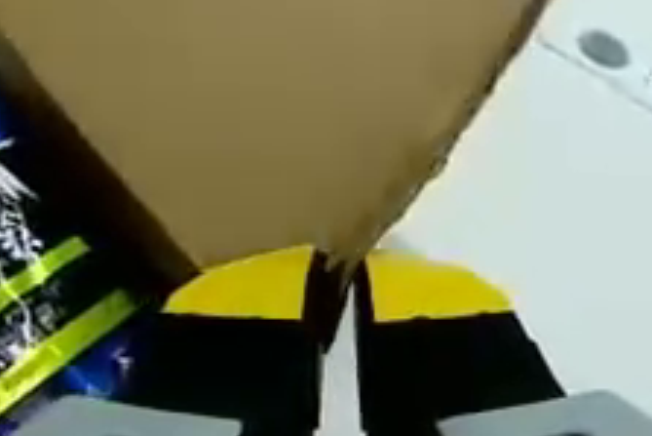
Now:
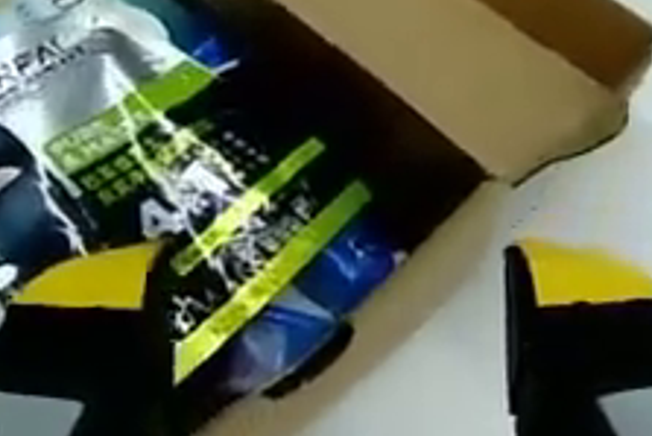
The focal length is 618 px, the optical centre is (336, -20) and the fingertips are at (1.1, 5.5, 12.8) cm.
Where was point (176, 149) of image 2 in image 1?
out of view
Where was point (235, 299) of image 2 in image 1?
out of view
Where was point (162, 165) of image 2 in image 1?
out of view
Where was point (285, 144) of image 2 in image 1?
[43, 241]
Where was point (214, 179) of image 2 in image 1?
out of view
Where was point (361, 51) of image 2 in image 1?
[113, 147]
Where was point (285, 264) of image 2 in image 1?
[21, 377]
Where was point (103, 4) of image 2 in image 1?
out of view
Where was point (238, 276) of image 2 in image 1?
out of view
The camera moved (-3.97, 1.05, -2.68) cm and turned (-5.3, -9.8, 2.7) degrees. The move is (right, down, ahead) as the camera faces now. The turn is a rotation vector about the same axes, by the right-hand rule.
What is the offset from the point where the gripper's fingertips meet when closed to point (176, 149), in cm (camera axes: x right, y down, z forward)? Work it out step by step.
Same point in image 1: out of view, so can't triangulate
Estimated depth ~ 20.3 cm
Right of the camera ~ -5.5 cm
Down from the camera ~ 5.9 cm
Offset = (right, down, depth) - fingertips = (-5.5, 5.9, 20.3) - (1.1, 5.5, 12.8) = (-6.6, 0.4, 7.5) cm
Between the fingers? no
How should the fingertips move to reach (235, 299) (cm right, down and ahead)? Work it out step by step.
Same point in image 1: out of view, so can't triangulate
Estimated depth ~ 15.9 cm
Right of the camera ~ -2.9 cm
Down from the camera ~ 9.2 cm
Offset = (right, down, depth) - fingertips = (-2.9, 9.2, 15.9) - (1.1, 5.5, 12.8) = (-4.0, 3.7, 3.1) cm
Between the fingers? no
